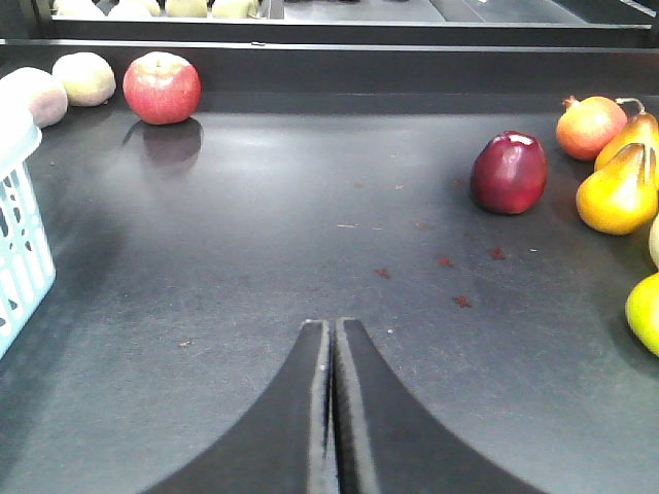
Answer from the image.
**Question:** For the next grasp on the lemon @ 642,308, shift left or shift right?
**Answer:** right

**Question:** What is the projected distance from the fingertips to the lemon @ 642,308 along the approach direction?
**Answer:** 9.9 in

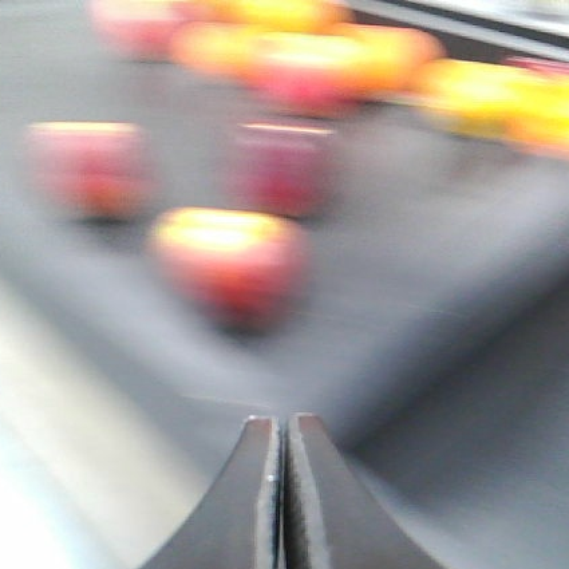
**Question:** For the next grasp on the red apple @ 236,261, shift left or shift right?
**Answer:** left

**Question:** What is the projected distance from the fingertips to the red apple @ 236,261 along the approach direction?
**Answer:** 10.4 in

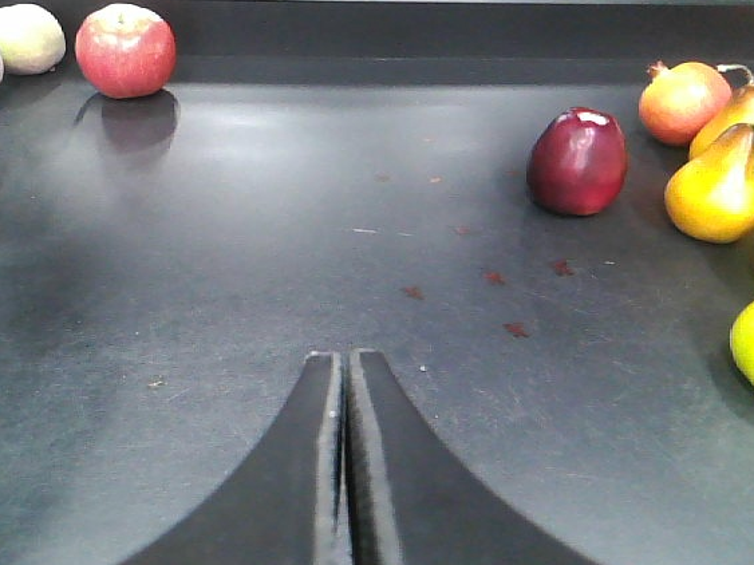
**Question:** For the next grasp on the lemon @ 750,330, shift left or shift right?
**Answer:** right

**Question:** What is the projected distance from the fingertips to the lemon @ 750,330 along the approach direction?
**Answer:** 10.0 in

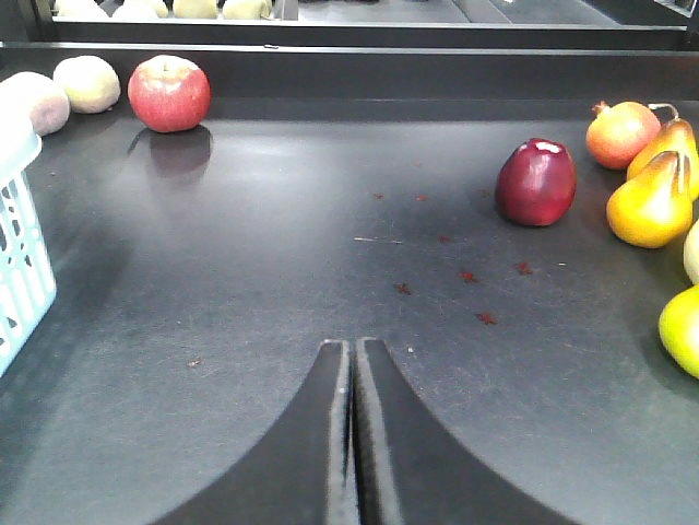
**Question:** For the next grasp on the pale blue basket, shift left or shift right?
**Answer:** left

**Question:** What is the projected distance from the fingertips to the pale blue basket along the approach direction?
**Answer:** 10.5 in

